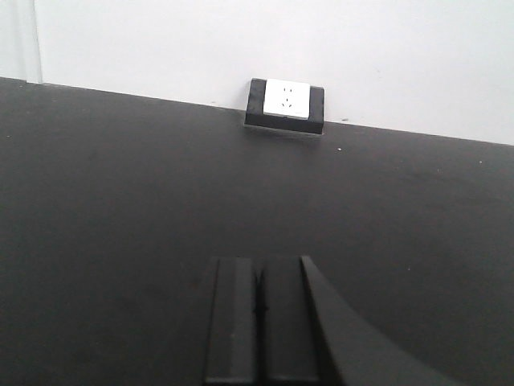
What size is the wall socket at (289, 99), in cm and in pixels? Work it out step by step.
Actual size ≈ 8.9 cm
Edge pixels: (264, 96), (309, 102)
Apparent size = √((309 − 264)² + (102 − 96)²) = 45 px
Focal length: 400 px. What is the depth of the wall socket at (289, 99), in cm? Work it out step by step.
Distance from the camera = focal length × actual size / apparent size = 400 × 8.9 / 45 = 79.1 cm
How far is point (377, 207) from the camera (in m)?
0.53
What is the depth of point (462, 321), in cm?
35.9
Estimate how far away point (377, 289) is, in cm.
38.2
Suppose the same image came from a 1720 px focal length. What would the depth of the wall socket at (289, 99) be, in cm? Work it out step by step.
Distance from the camera = focal length × actual size / apparent size = 1720 × 8.9 / 45 = 340.2 cm
